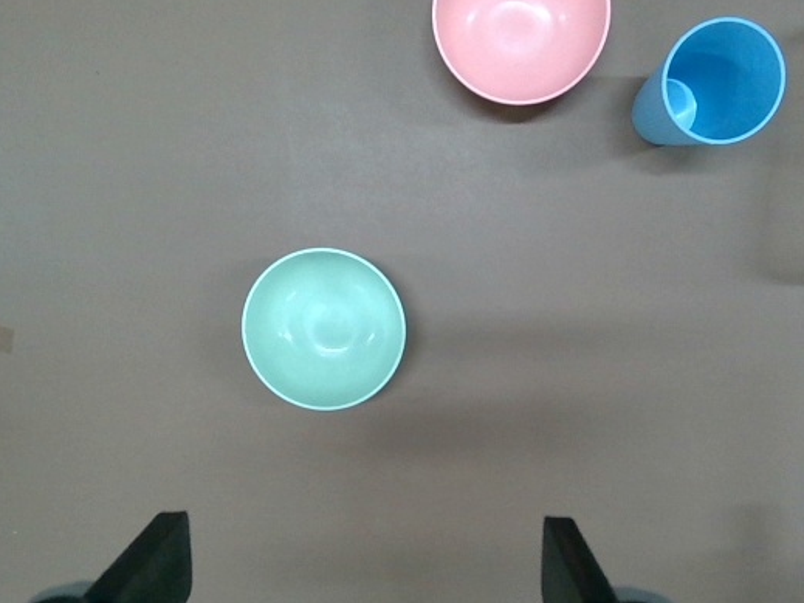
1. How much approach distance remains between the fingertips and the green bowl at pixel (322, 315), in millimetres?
374 mm
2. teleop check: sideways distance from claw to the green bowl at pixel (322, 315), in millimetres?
Left: 64 mm
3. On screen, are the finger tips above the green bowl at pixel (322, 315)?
No
